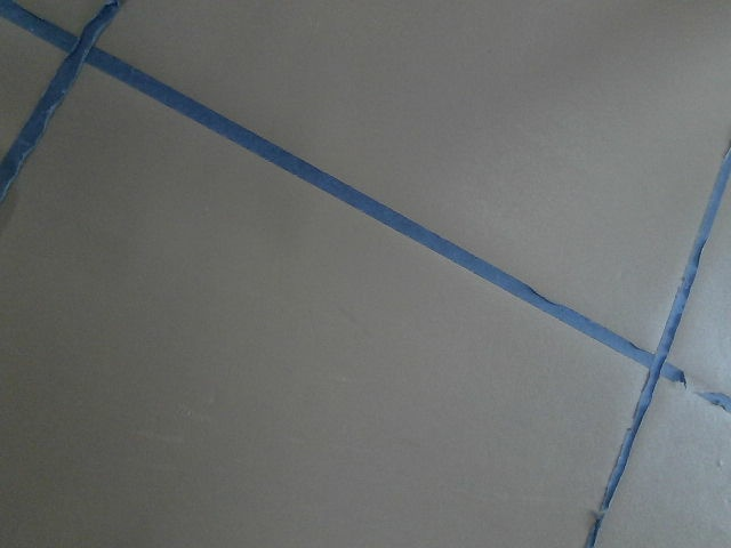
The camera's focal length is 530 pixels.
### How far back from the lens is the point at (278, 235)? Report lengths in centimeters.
Around 29.7 cm.

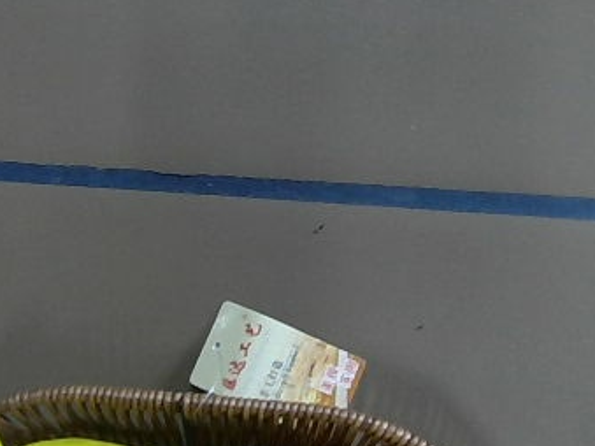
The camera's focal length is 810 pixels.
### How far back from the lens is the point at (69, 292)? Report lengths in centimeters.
Around 38.6 cm.

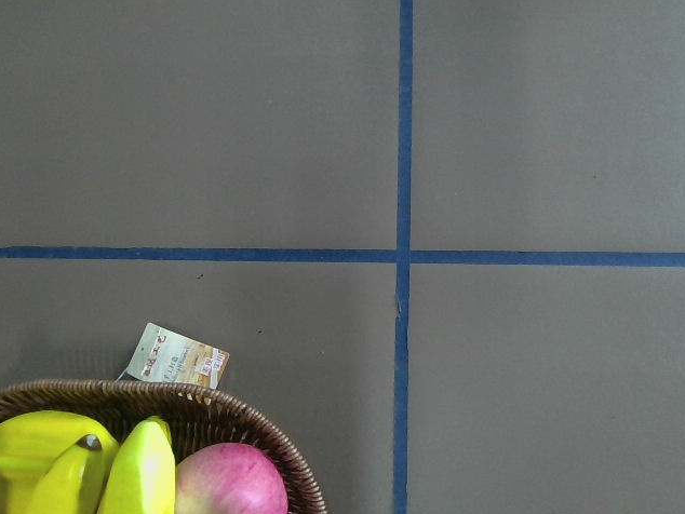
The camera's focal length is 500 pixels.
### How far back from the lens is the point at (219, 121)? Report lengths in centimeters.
Around 40.5 cm.

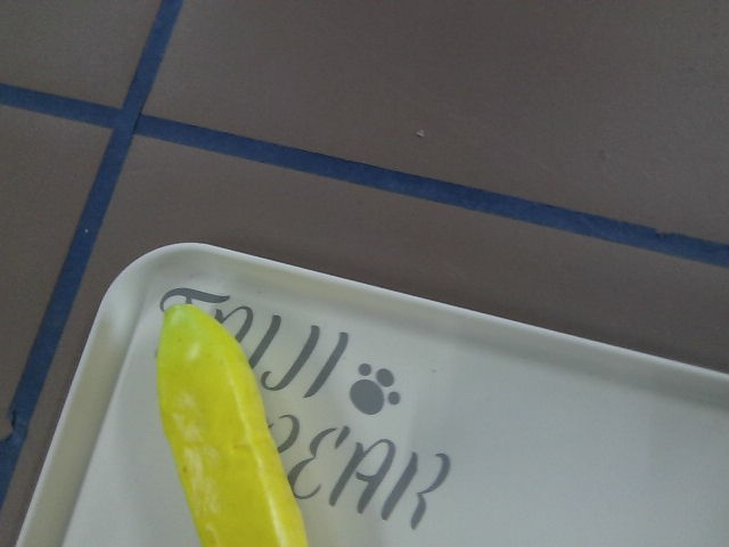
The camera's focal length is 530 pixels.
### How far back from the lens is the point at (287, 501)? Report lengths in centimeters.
Around 18.1 cm.

